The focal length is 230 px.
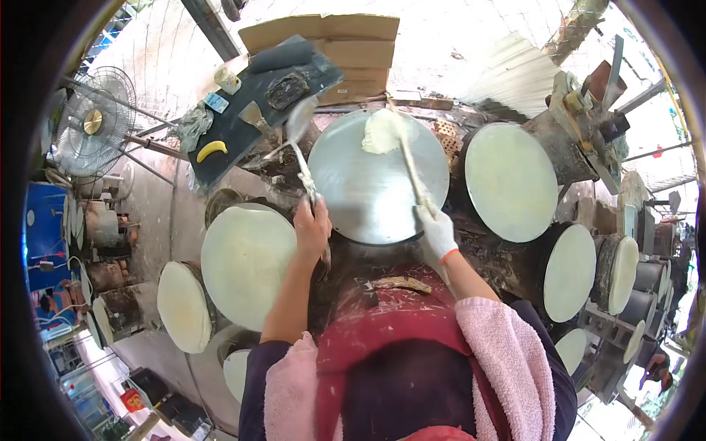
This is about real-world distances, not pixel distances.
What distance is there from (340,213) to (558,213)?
189.5cm

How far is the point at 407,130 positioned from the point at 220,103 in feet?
2.029

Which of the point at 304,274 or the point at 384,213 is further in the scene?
the point at 384,213

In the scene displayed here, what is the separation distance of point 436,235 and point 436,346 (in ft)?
1.052

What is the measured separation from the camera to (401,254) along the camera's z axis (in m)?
1.344

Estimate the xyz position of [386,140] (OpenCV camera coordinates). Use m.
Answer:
(0.048, -0.258, 0.578)

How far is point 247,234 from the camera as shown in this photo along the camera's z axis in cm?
56.2

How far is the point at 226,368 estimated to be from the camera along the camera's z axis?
59.4 centimetres

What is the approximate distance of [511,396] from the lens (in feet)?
0.436

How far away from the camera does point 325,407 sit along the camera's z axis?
0.173 metres

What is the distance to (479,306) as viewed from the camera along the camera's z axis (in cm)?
26.0

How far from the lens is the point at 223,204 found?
104.6 centimetres

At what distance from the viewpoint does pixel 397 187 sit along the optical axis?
1.984 feet

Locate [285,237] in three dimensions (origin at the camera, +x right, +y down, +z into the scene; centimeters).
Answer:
(-21.4, 0.8, 55.6)

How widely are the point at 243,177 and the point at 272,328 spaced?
1330mm

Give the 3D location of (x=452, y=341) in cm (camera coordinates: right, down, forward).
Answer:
(9.6, 12.1, 22.5)

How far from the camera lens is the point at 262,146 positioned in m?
0.614

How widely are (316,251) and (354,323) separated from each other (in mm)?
143

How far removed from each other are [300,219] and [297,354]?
236 millimetres
